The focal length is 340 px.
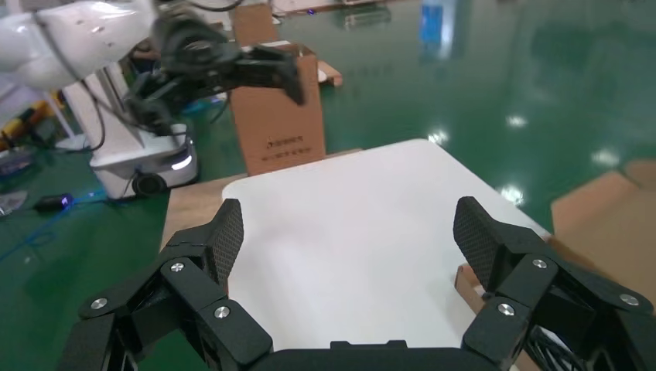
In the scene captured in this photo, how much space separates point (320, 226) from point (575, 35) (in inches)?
166.99

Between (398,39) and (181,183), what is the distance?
11.218 feet

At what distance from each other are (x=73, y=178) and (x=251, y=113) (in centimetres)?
192.8

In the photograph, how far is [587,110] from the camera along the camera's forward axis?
2381 mm

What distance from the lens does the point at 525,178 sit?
191.6 centimetres

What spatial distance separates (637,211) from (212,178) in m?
2.25

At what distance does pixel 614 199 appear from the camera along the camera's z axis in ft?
1.79

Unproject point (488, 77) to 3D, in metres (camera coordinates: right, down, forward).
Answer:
(1.449, -1.024, 3.071)

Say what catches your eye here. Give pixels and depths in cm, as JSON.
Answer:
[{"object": "tall brown carton", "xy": [282, 116], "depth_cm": 161.1}]

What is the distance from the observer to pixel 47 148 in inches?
122.94

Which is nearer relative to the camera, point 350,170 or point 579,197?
point 579,197

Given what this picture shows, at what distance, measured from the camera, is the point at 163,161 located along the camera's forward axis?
227.5cm

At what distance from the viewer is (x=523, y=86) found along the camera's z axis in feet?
9.24

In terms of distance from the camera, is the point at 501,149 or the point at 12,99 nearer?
the point at 501,149

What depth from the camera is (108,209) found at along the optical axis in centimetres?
215.4

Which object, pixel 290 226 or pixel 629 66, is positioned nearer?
pixel 290 226

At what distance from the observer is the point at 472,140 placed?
2.31 m

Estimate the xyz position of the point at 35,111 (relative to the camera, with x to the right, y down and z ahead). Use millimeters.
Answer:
(-3109, -820, 3521)
